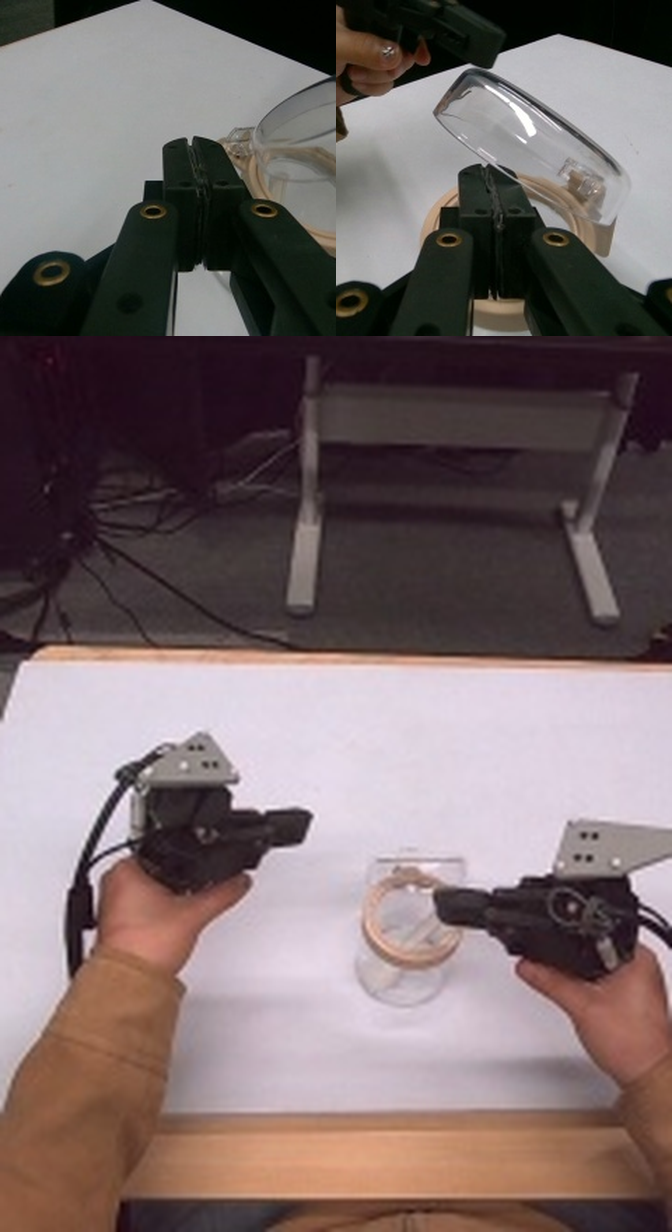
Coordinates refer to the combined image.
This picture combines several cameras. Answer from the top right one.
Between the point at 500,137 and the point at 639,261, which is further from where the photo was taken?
the point at 639,261

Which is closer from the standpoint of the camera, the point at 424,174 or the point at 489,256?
the point at 489,256

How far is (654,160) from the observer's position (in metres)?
0.313

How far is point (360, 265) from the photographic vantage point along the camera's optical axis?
23.1 centimetres

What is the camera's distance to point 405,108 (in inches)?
16.49

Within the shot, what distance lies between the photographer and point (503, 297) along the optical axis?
7.5cm

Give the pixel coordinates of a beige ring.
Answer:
[597,237]

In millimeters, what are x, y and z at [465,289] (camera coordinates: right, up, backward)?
(-7, -22, -54)

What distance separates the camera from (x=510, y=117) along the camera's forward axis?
115 mm

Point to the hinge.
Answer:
[581, 181]

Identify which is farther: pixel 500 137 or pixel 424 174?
pixel 424 174

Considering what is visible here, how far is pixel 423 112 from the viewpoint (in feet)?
1.333

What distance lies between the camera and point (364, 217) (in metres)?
0.268

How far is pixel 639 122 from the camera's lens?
362 mm

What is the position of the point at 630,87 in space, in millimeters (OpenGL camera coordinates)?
(162, 105, -423)

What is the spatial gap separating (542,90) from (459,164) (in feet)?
0.591

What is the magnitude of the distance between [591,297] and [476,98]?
3.38 inches

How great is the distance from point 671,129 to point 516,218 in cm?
32.8

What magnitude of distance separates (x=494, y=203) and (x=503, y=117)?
42mm
